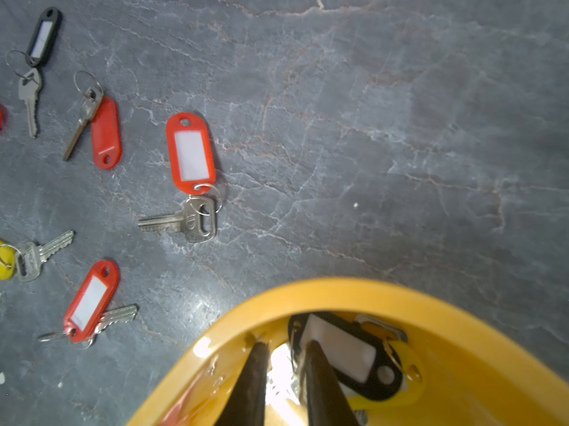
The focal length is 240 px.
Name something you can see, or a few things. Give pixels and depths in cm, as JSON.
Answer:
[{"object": "yellow tag", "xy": [408, 391], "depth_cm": 9.5}, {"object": "black-tagged key", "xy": [354, 350], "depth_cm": 10.0}]

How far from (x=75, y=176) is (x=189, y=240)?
10.3 cm

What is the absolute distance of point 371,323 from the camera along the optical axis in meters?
0.10

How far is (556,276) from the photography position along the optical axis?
0.09 m

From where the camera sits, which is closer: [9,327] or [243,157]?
[243,157]

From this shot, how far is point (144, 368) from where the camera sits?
0.14 meters

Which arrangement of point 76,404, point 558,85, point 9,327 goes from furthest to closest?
point 9,327 → point 76,404 → point 558,85

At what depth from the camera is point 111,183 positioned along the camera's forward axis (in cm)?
15.8

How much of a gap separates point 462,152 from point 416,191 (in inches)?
0.99

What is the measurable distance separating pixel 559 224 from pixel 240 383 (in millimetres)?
132

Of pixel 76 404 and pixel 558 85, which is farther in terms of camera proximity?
pixel 76 404

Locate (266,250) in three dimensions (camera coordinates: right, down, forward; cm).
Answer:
(-1.0, 1.8, 12.5)

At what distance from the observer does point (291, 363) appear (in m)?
0.11

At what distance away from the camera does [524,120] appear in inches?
3.99

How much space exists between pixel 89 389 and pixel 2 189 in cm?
15.9

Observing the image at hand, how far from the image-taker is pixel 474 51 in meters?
0.11

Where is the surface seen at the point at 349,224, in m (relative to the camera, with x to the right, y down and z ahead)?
(0.032, 0.005, 0.115)

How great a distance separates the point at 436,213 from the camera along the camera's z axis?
0.11m
